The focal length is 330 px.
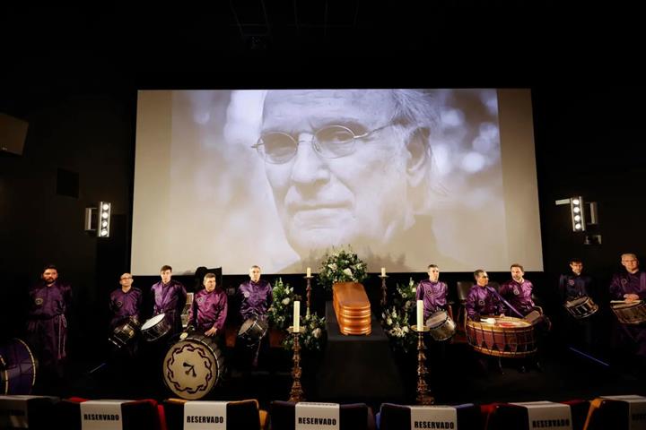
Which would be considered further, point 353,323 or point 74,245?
point 74,245

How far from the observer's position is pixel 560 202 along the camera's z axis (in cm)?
625

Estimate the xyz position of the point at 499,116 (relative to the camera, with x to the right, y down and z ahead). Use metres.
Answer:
(3.72, -2.07, 6.90)

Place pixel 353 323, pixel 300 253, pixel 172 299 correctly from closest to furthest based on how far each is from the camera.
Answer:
pixel 353 323 < pixel 172 299 < pixel 300 253

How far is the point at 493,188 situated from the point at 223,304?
5.66m

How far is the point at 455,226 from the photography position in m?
6.73

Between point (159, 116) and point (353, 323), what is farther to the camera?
point (159, 116)

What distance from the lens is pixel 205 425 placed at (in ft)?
6.65

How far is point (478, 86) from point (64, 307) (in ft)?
28.0

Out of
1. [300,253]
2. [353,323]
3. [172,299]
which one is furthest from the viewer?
[300,253]

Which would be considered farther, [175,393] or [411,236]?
[411,236]

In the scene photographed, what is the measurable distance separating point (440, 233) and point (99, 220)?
6443 mm

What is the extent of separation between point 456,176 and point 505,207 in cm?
118

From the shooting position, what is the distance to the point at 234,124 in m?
6.91

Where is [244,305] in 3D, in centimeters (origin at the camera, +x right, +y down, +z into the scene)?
(-134, 154, 557)

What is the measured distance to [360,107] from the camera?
6.91 metres

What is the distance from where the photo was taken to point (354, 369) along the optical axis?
3.70 m

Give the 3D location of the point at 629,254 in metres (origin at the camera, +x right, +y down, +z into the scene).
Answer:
(4.77, 0.62, 5.09)

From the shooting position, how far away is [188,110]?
22.7ft

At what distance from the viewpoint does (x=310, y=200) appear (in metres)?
6.77

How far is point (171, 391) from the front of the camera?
4.16 meters

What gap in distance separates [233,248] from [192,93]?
11.2 feet

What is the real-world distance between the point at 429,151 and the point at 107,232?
6.37m
